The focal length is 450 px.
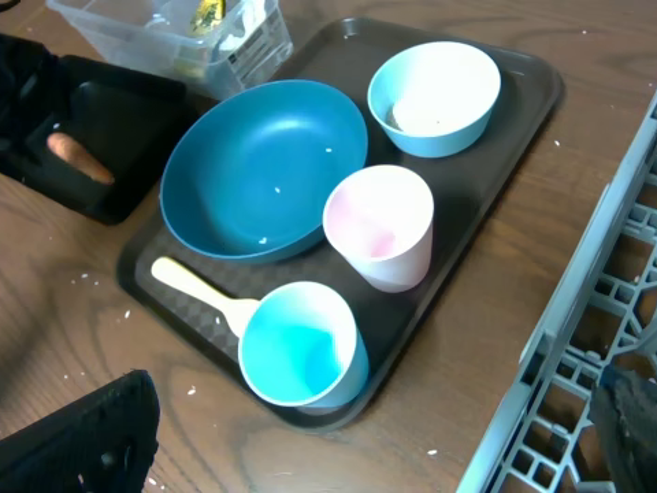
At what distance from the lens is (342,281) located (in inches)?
15.01

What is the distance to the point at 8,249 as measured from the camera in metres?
0.533

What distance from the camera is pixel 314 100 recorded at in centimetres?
44.8

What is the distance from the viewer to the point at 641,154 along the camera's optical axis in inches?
9.90

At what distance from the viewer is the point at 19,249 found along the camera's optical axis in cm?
52.7

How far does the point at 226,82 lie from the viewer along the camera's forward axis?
1.665 ft

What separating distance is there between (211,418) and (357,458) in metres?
0.124

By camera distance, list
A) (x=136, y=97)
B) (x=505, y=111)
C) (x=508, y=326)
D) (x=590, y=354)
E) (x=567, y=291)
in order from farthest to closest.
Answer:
(x=136, y=97), (x=505, y=111), (x=508, y=326), (x=590, y=354), (x=567, y=291)

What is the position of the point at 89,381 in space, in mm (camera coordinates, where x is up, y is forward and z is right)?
(-120, 413, -211)

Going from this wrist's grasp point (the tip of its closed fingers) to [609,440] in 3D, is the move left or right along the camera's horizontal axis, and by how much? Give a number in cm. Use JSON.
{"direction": "right", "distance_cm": 4.9}

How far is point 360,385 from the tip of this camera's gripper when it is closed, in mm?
234

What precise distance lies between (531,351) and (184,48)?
0.443m

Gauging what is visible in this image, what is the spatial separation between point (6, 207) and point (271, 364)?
46.2 centimetres

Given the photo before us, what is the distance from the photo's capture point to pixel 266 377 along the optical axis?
0.949 ft

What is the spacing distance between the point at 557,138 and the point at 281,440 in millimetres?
347

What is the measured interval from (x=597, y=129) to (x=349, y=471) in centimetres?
35.5

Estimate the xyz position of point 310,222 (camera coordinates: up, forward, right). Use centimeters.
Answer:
(2.2, 41.4, -1.6)

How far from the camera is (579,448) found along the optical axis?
0.268 metres

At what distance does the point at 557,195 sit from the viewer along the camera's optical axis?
1.182 feet

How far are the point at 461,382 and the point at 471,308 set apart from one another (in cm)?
5.7

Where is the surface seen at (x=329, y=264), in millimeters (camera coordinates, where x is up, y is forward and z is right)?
(-16, 394, 2)

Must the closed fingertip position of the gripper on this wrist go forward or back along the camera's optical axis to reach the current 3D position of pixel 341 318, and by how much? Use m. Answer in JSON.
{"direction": "forward", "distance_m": 0.204}

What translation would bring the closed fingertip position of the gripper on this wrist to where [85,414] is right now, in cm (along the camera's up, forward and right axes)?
(0.7, -1.8, -4.8)

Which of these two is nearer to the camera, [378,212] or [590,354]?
[590,354]

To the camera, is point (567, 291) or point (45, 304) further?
point (45, 304)

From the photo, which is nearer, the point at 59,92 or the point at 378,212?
the point at 378,212

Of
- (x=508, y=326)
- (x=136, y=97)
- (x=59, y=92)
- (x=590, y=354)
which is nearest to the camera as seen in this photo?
(x=590, y=354)
